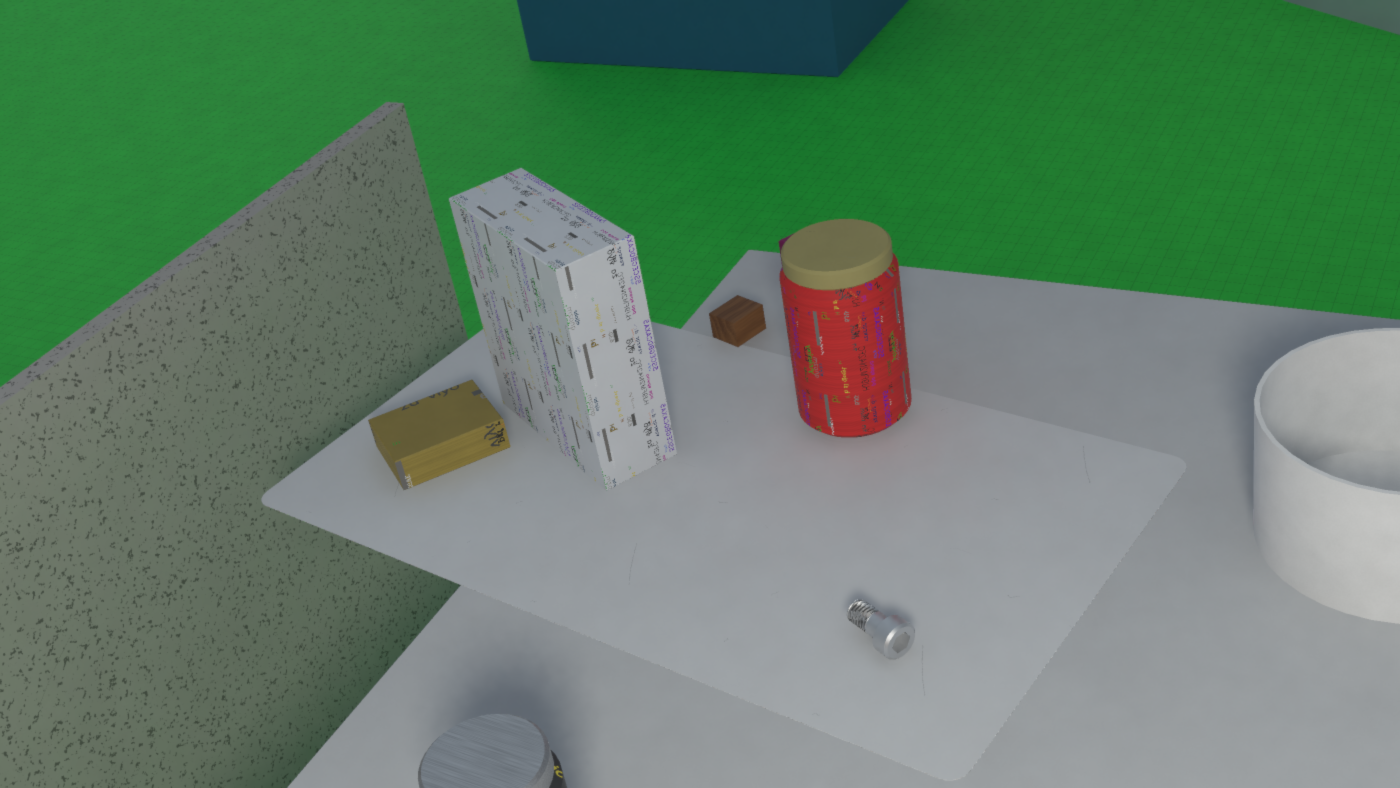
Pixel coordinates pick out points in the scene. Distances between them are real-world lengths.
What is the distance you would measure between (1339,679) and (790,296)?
42.6 centimetres

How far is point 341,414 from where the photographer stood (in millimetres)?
1507

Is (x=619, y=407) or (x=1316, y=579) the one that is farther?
(x=619, y=407)

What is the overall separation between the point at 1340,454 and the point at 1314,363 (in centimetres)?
7.9

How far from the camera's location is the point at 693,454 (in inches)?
46.46

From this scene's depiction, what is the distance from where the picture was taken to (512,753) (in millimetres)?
782

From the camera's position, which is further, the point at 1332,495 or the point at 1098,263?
the point at 1098,263

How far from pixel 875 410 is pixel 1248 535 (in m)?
0.27

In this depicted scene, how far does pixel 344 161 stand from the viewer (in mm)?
1462

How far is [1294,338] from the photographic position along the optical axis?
3.892 ft

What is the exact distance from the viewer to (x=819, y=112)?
3640mm

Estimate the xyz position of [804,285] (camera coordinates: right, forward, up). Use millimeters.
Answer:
(71, 1104, 74)

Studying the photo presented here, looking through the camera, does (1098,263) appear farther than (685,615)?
Yes

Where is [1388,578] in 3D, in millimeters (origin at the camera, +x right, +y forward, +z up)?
(389, 921, -104)

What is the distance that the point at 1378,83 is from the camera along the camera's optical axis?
334.1cm

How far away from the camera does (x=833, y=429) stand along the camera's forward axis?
116.0 cm

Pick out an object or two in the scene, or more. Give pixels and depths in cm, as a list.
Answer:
- box (566, 324): 108.3 cm
- jar (845, 327): 110.9 cm

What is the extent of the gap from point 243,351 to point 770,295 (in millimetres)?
449
